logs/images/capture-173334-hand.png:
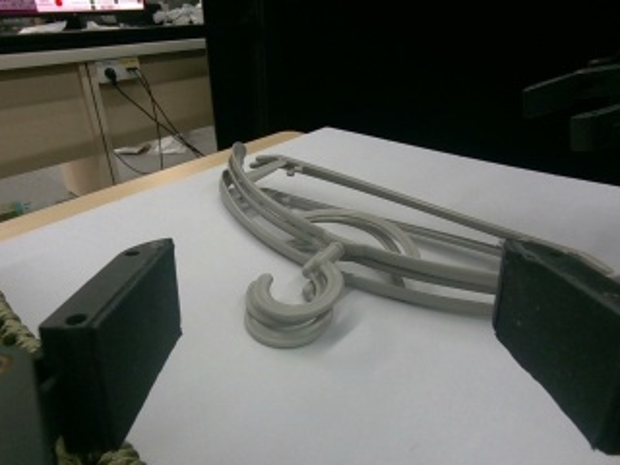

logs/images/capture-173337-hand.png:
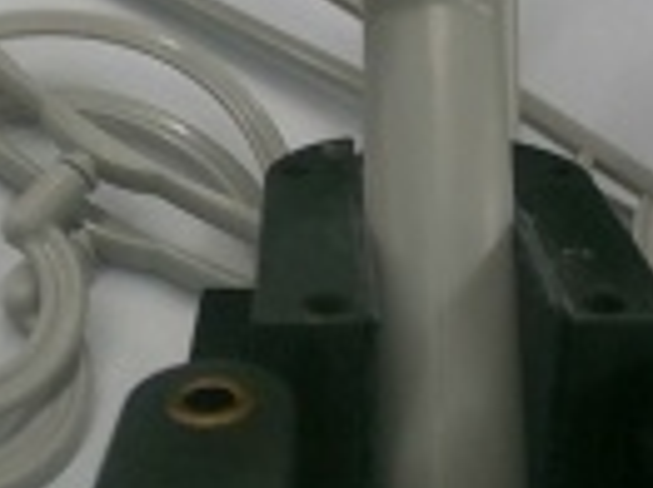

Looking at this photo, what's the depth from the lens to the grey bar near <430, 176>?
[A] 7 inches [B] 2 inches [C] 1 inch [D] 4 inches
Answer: [D]
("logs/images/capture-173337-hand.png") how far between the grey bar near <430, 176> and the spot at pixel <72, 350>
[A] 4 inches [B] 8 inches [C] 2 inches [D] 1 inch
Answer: [B]
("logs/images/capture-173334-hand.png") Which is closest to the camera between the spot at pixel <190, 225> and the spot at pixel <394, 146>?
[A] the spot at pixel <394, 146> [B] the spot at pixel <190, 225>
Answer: [B]
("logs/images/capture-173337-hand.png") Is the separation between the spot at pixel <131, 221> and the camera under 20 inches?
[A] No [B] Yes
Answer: [B]
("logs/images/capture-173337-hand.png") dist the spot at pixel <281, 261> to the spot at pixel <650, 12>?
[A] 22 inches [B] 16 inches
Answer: [B]
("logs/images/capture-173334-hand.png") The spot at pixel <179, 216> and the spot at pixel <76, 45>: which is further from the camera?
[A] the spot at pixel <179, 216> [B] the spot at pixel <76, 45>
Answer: [B]
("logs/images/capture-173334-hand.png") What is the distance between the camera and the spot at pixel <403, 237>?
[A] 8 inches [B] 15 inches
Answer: [B]
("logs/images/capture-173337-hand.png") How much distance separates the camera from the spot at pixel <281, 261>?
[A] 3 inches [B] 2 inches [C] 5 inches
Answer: [A]
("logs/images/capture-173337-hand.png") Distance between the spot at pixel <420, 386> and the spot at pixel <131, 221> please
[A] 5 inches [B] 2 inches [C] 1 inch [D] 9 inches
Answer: [D]
